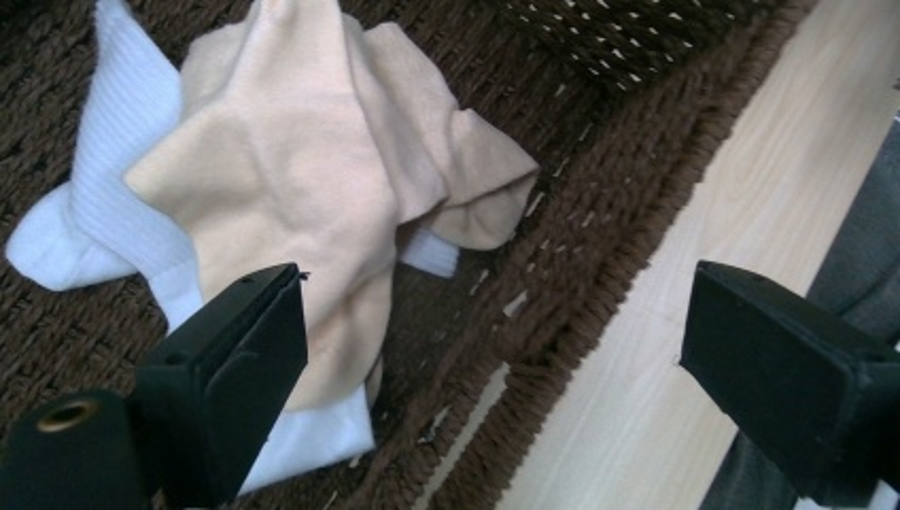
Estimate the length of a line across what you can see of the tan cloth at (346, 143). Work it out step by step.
Physical size: about 13.1 cm
Edge pixels: (202, 287), (430, 61)
Apparent size = sqrt((430 - 202)^2 + (287 - 61)^2) = 321 px
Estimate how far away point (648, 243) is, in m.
0.125
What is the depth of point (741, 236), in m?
0.266
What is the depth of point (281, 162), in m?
0.156
